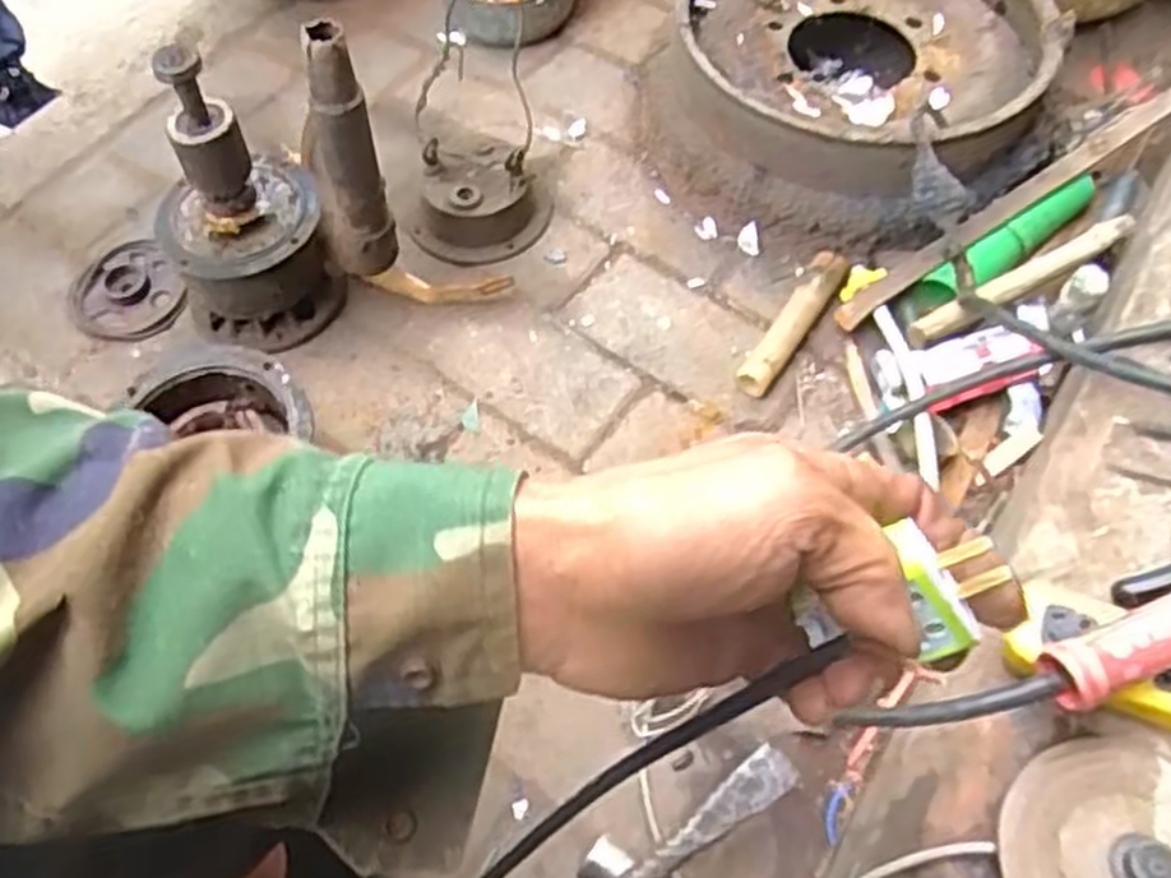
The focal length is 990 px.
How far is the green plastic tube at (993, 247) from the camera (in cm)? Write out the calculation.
Edges: (908, 310), (1096, 187)
Actual size ≈ 22.5 cm
Size in the image = √((1096 − 908)² + (310 − 187)²) = 225 px
Depth = focal length × actual size ÷ size in the image = 990 × 22.5 ÷ 225 = 99.0 cm
